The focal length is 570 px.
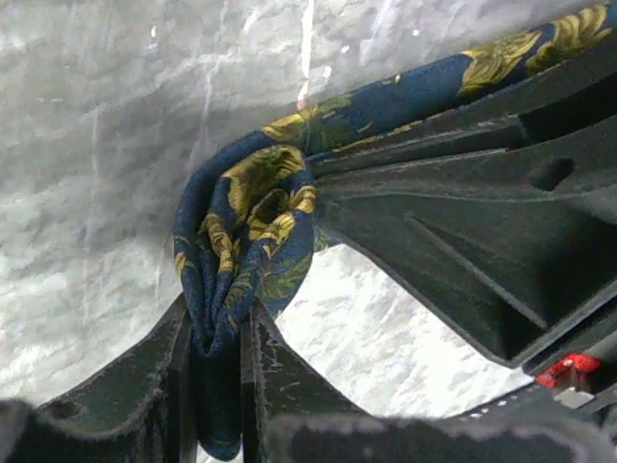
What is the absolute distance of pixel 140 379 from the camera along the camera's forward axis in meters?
0.086

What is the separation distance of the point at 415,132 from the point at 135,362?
0.346ft

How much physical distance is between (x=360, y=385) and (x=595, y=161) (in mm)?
169

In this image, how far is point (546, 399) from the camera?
0.373 m

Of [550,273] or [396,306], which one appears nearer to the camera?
[550,273]

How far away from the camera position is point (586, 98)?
137 mm

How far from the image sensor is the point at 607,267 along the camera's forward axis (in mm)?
136

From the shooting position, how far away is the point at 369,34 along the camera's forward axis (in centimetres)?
18.6

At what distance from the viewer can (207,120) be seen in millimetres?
166

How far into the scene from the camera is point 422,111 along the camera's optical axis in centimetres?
20.2

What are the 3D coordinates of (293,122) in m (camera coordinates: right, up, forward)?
(-0.005, 0.034, 0.178)

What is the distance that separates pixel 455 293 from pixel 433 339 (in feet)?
0.368

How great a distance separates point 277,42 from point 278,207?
0.164ft

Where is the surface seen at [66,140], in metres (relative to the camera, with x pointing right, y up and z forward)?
(-0.064, 0.024, 0.145)

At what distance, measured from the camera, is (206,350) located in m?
0.100

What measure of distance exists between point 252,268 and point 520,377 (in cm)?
26.2

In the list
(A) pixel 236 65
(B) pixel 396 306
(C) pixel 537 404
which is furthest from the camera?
(C) pixel 537 404

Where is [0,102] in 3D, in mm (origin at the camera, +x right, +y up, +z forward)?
(-76, 32, 133)

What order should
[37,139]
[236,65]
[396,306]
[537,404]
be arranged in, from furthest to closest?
[537,404] > [396,306] > [236,65] > [37,139]

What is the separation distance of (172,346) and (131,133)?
76 millimetres

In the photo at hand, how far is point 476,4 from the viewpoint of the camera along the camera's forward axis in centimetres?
20.6

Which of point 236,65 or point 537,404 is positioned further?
point 537,404

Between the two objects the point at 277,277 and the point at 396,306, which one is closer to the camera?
the point at 277,277
